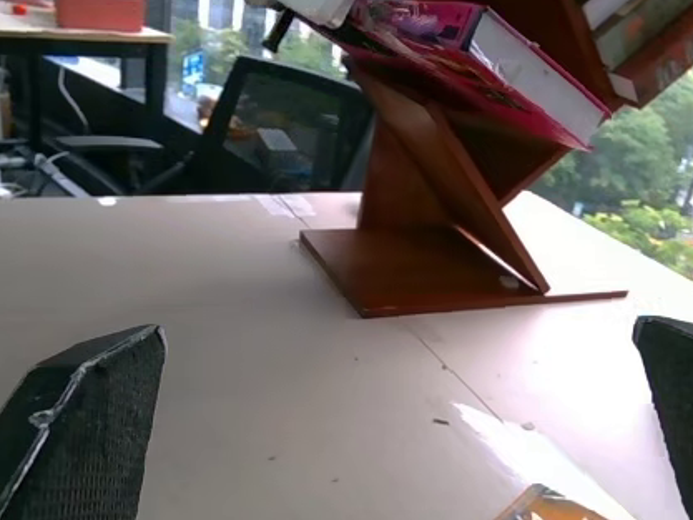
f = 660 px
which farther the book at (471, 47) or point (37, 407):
the book at (471, 47)
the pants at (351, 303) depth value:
pants not visible
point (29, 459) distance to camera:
0.063 m
